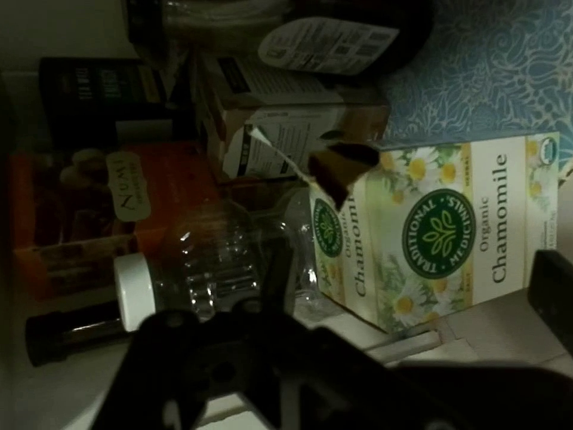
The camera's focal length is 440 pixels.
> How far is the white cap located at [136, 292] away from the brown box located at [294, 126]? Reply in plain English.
The estimated distance from the brown box located at [294, 126] to the white cap located at [136, 292] is 15.6 cm.
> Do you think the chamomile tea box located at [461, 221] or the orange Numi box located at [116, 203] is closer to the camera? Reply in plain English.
Between the chamomile tea box located at [461, 221] and the orange Numi box located at [116, 203], the one that comes first in depth is the chamomile tea box.
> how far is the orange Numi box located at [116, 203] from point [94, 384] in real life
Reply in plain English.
The Euclidean distance from point [94, 384] to the orange Numi box located at [116, 203] measures 12.0 cm.
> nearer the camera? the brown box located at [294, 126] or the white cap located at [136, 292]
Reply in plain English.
When the brown box located at [294, 126] and the white cap located at [136, 292] are compared by distance to the camera, the closer is the white cap.
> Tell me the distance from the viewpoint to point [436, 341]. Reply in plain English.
Point [436, 341] is at a depth of 33.1 cm.
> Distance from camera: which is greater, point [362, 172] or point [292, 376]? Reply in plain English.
Of point [362, 172] and point [292, 376], the camera is farther from point [362, 172].
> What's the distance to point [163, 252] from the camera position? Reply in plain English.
The z-distance from the camera to point [163, 252] is 24.0 cm.
